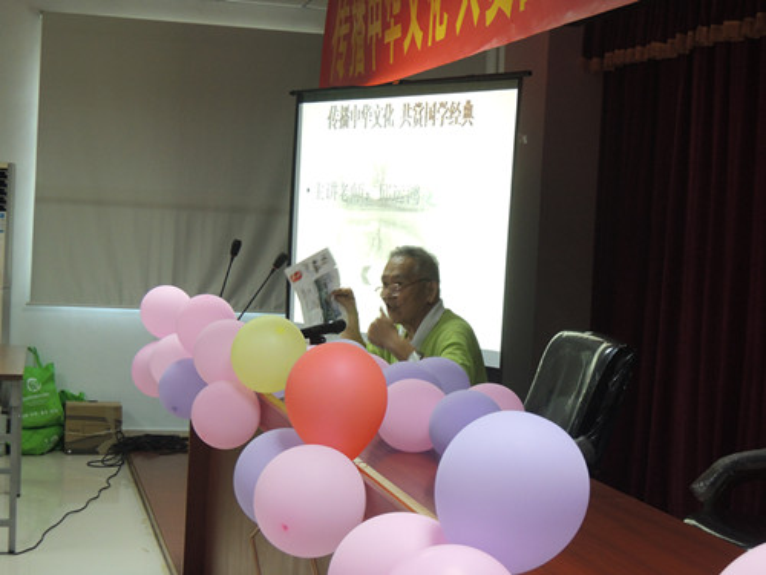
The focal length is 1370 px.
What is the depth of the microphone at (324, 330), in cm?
465.0
